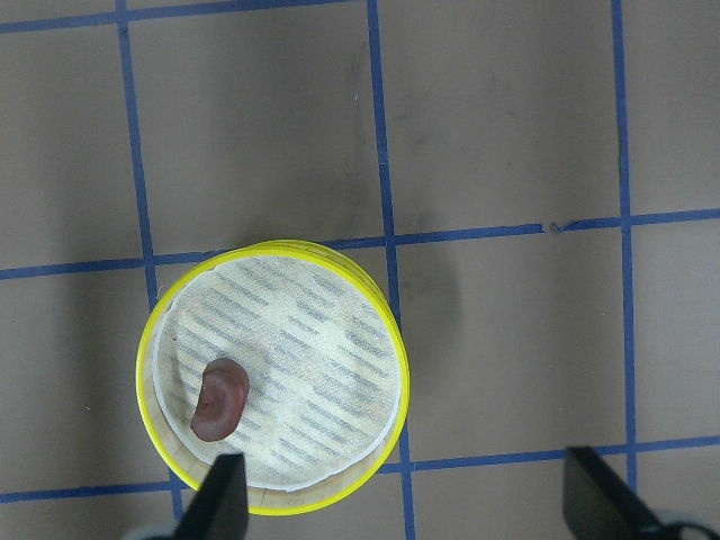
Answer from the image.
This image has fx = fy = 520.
Q1. How much is the distance from the surface at x=642, y=429 to the surface at x=460, y=467?
(A) 0.424 m
(B) 0.195 m
(C) 0.041 m
(D) 0.090 m
A1. (B) 0.195 m

Q2. Estimate depth: the surface at x=397, y=421.
(A) 1.874 m
(B) 0.413 m
(C) 0.879 m
A2. (B) 0.413 m

Q3. Camera distance of the surface at x=383, y=191?
(A) 0.517 m
(B) 0.268 m
(C) 1.922 m
(D) 0.997 m
A3. (A) 0.517 m

Q4. Where along the depth axis is the surface at x=438, y=212, counting from the camera?
(A) 0.519 m
(B) 0.962 m
(C) 0.280 m
A4. (A) 0.519 m

Q5. Find the distance between the surface at x=15, y=309 and the camera.
(A) 0.366 m
(B) 0.255 m
(C) 0.526 m
(D) 0.756 m
A5. (C) 0.526 m

